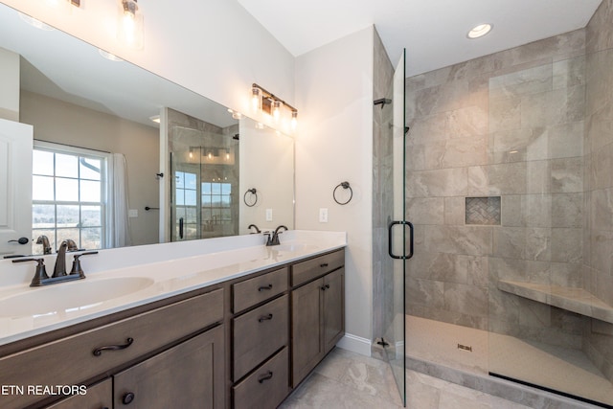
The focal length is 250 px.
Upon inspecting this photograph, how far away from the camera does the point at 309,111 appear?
2.37 m

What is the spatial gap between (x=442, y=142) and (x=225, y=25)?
2.25m

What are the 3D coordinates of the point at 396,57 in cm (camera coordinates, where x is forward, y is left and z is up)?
(251, -90, 148)

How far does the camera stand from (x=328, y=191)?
88.4 inches

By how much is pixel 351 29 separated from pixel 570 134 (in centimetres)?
190

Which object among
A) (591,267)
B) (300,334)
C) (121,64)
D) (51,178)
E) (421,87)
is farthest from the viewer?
(421,87)

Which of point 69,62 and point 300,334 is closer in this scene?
point 69,62

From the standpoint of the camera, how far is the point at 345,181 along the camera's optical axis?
215 centimetres

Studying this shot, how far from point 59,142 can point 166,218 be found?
21.8 inches

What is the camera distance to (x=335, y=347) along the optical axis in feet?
7.04

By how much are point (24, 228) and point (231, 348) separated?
3.09 feet

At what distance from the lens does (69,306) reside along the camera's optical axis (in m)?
0.93

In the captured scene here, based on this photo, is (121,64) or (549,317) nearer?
(121,64)

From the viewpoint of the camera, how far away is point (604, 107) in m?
1.71

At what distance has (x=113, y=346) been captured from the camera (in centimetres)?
71

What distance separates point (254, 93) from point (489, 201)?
94.0 inches

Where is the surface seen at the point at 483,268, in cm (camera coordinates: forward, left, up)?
(240, -170, -62)

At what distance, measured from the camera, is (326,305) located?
1.82 m

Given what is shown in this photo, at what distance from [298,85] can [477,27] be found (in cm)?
157

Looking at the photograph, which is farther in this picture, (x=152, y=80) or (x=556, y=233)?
(x=556, y=233)

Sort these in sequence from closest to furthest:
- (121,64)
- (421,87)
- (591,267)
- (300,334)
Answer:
(121,64)
(300,334)
(591,267)
(421,87)

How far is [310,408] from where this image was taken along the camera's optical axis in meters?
1.48

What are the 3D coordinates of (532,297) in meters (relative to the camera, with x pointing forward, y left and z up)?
(2.00, -1.81, -0.75)
